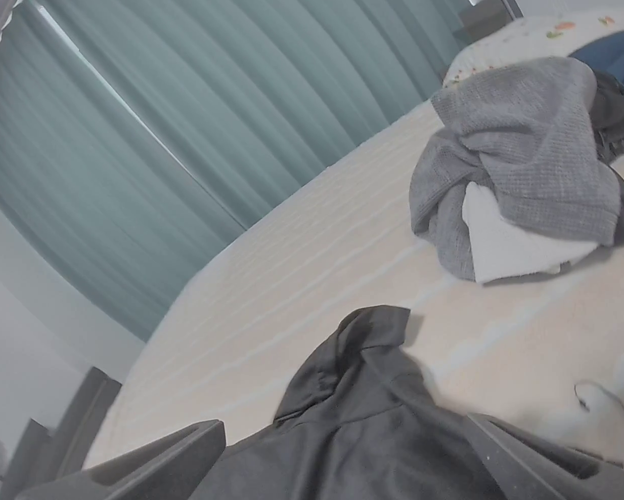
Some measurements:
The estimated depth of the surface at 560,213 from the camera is 124 millimetres.
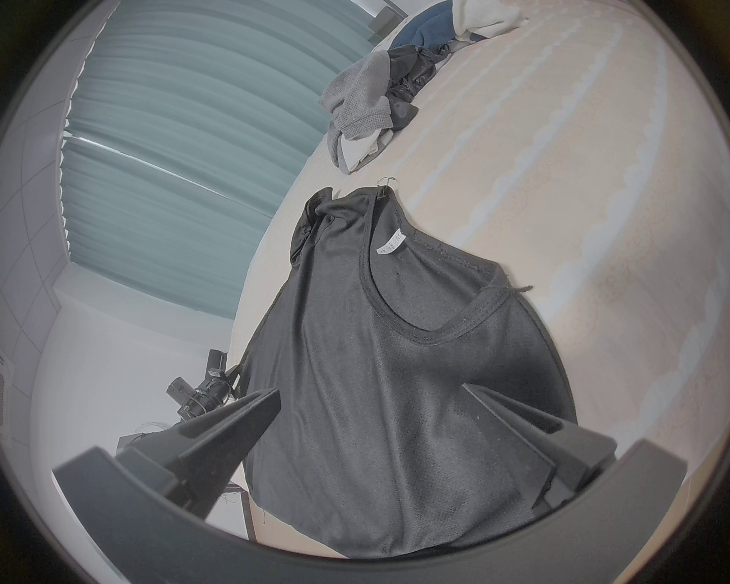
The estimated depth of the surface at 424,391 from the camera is 117 millimetres.
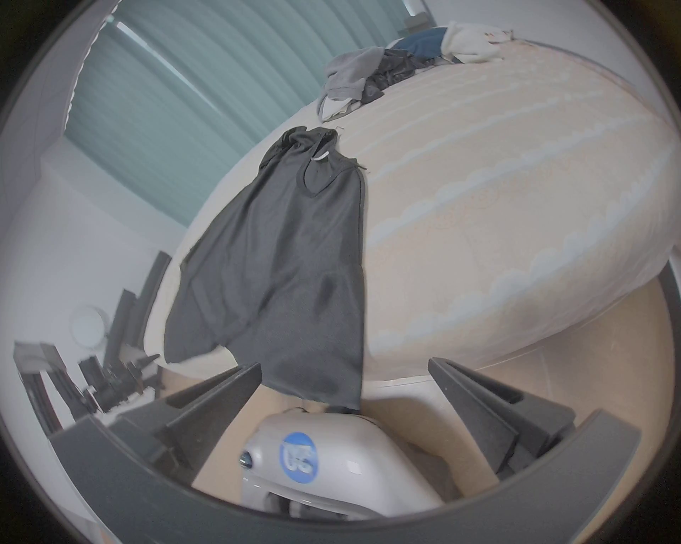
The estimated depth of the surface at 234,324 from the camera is 181 millimetres.
